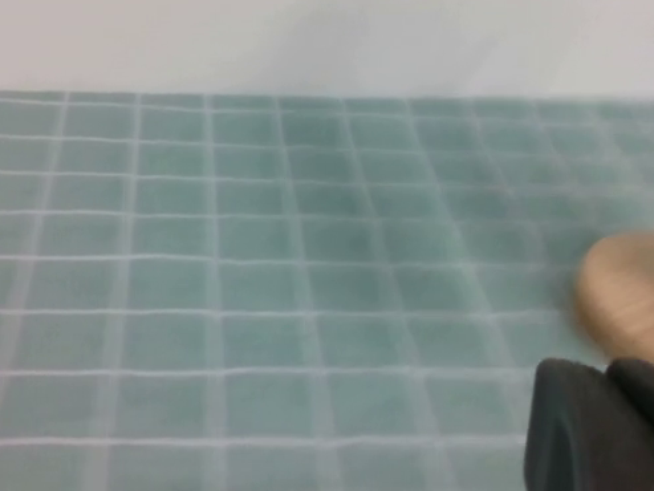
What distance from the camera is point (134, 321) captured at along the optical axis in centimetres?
40.8

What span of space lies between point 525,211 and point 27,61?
0.360 meters

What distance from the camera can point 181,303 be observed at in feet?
1.390

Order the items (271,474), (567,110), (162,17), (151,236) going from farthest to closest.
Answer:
(567,110) → (162,17) → (151,236) → (271,474)

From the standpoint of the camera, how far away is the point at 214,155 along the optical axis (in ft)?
1.796

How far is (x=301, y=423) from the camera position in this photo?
37.0 cm

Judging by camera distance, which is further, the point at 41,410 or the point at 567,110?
the point at 567,110

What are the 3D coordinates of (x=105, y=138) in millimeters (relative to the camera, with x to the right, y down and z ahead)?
(-153, -74, 548)

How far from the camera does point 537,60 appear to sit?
2.071 ft

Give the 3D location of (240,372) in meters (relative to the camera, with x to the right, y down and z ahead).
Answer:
(-0.042, 0.062, 0.390)

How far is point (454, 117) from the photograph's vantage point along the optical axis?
0.633 m

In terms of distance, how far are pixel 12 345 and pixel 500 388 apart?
0.240m

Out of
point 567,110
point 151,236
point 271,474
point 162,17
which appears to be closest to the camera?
point 271,474

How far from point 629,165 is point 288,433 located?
1.203 feet

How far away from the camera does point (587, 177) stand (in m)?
0.584

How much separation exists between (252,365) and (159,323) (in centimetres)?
5.5

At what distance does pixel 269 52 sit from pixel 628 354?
32.5cm

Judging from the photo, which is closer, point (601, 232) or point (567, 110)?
point (601, 232)

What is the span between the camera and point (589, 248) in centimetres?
51.3

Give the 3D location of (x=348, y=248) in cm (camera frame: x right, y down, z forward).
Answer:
(1.3, 0.2, 48.2)

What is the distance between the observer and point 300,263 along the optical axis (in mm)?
465

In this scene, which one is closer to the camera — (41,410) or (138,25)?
(41,410)

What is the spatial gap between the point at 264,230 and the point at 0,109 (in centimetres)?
22.5
